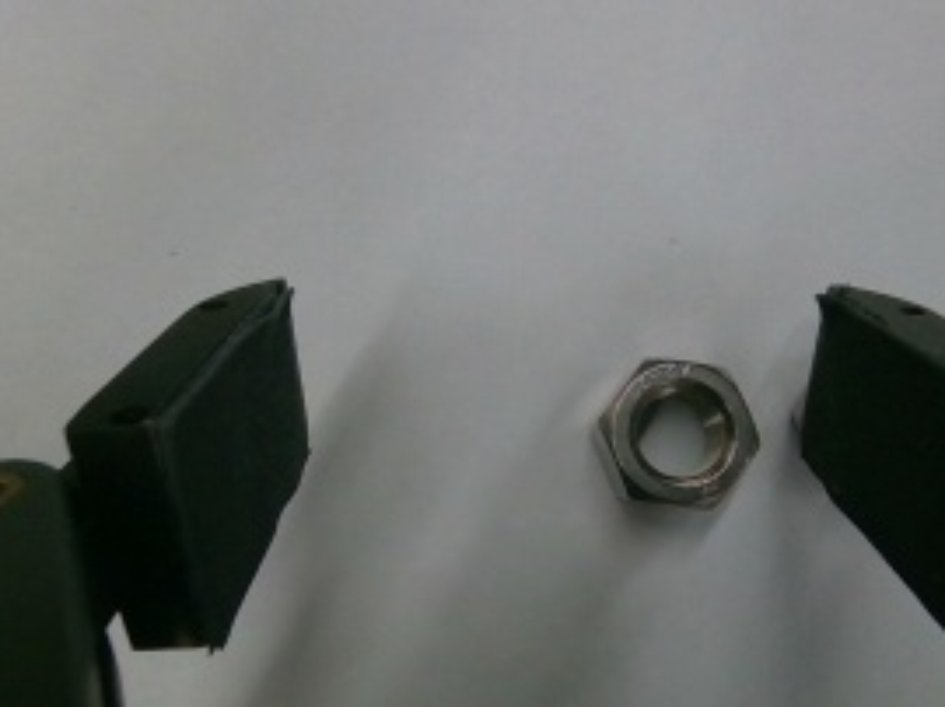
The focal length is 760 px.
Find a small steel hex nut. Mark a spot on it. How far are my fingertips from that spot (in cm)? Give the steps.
Where the fingertips would meet: pixel (543, 369), depth ≈ 10.8 cm
Small steel hex nut: pixel (694, 383), depth ≈ 10.9 cm
Forward = object depth - fingertip depth = 10.9 - 10.8 = 0.1 cm
Right of the fingertips ≈ 2.2 cm
Down from the fingertips ≈ 0.2 cm
Straight-line distance = sqrt(forward^2 + right^2 + down^2) = sqrt(0.1^2 + 2.2^2 + 0.2^2) = 2.2 cm
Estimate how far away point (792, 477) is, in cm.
11.9
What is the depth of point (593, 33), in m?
0.129
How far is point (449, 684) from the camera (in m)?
0.114
